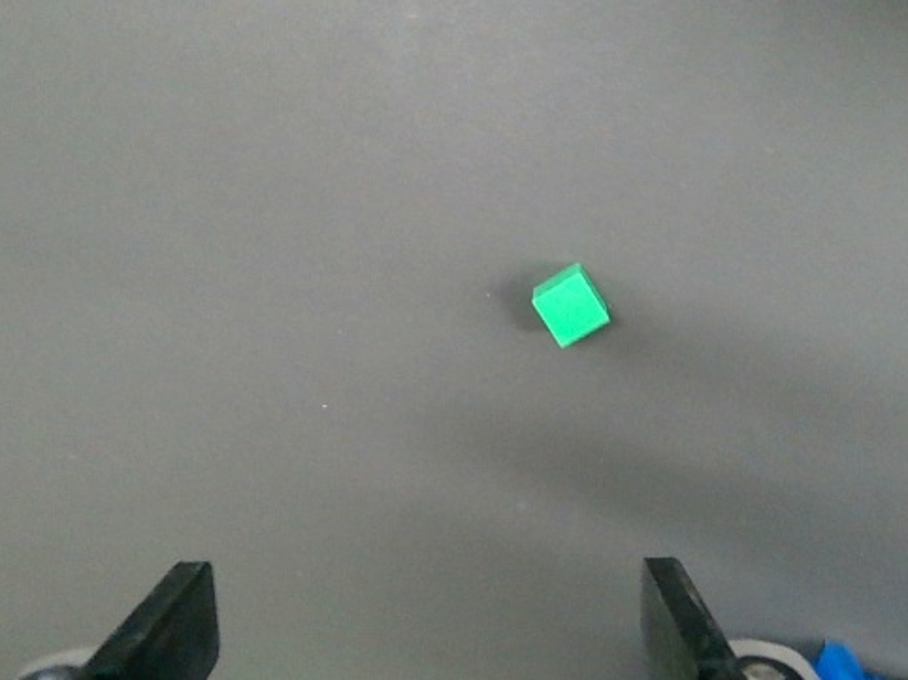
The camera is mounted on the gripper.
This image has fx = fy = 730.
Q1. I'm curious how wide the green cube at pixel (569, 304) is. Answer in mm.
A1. Approximately 38 millimeters.

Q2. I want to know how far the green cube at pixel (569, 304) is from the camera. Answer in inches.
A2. Approximately 18.0 inches.

